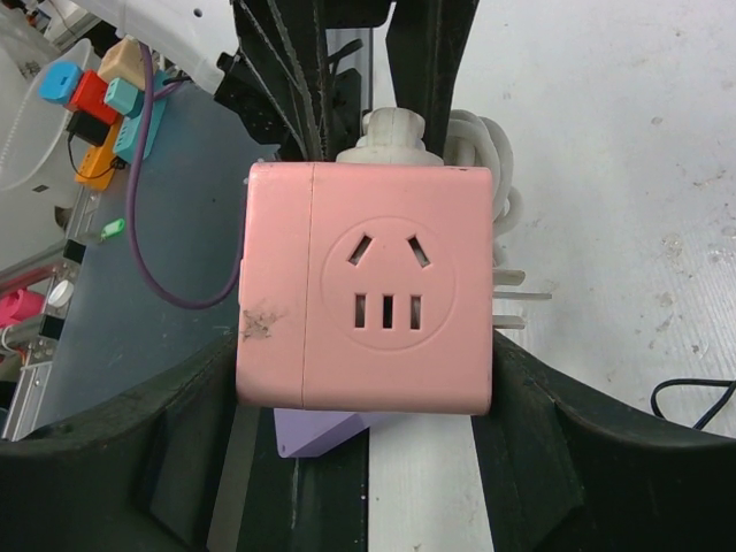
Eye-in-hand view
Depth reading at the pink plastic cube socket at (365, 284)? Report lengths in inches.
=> 4.5 inches
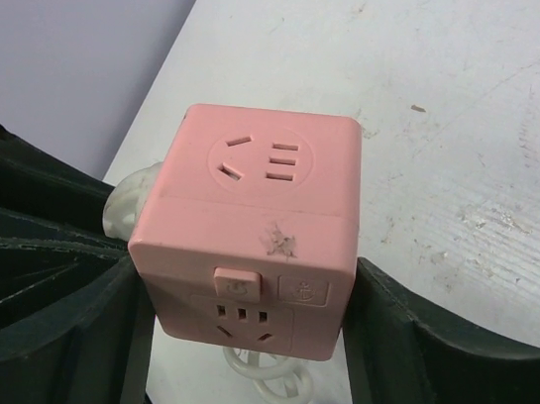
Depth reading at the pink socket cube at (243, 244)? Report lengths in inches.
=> 4.1 inches
